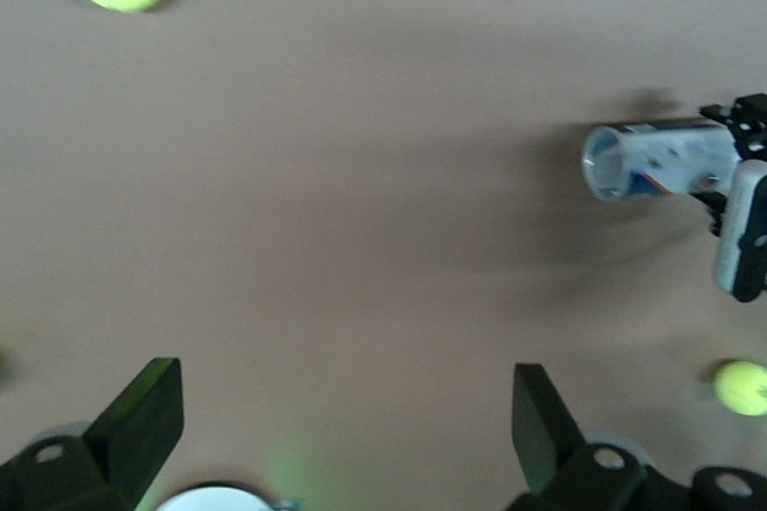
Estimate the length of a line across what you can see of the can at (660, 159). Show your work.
Real size ≈ 7.6 cm
Endpoints: (657, 121), (663, 194)
Size in the image = sqrt((663 - 657)^2 + (194 - 121)^2) = 73 px
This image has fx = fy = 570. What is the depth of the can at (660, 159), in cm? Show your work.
Distance from the camera = focal length * real size / size in the image = 570 * 7.6 / 73 = 59.3 cm
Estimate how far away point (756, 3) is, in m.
0.58
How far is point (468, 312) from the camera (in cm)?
64.5
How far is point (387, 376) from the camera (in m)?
0.65
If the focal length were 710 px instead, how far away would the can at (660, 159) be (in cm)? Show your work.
Distance from the camera = focal length * real size / size in the image = 710 * 7.6 / 73 = 73.9 cm
